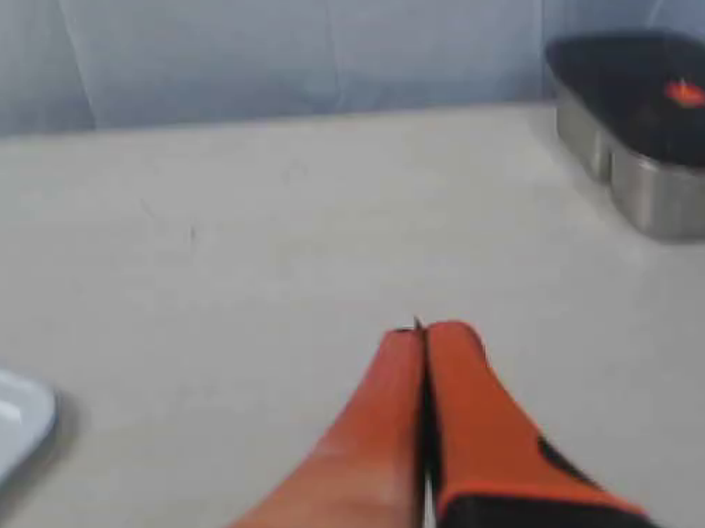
**Question:** Retreating from the tray at pixel <0, 434>: gripper down or up in the image?
**Answer:** Up

**Question:** How do I get the dark lid at pixel <678, 130> to the location of the tray at pixel <0, 434>? Answer in camera directions: left/right, up/down, forward/back.
**Answer:** 39.0 cm to the left, 16.5 cm down, 14.0 cm back

